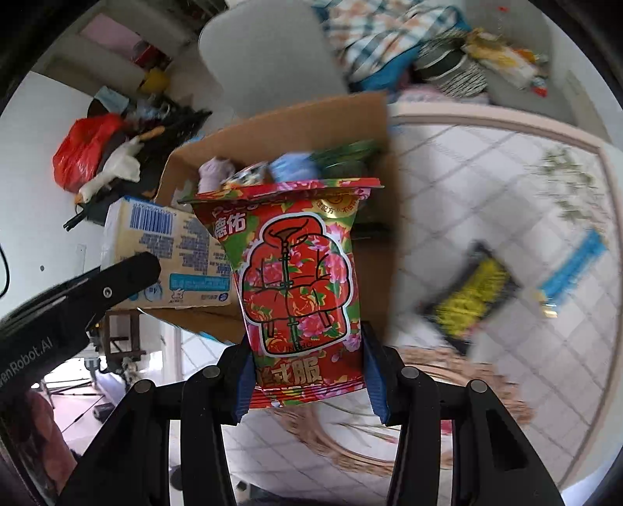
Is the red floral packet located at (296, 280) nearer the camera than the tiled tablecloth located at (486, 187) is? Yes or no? Yes
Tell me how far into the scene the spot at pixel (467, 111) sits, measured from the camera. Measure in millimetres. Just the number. 242
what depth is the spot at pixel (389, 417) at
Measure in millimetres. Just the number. 62
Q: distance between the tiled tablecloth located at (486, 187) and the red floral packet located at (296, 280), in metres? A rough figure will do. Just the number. 0.29
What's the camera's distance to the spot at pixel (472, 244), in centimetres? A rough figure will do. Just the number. 24
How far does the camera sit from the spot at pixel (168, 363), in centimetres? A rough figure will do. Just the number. 41
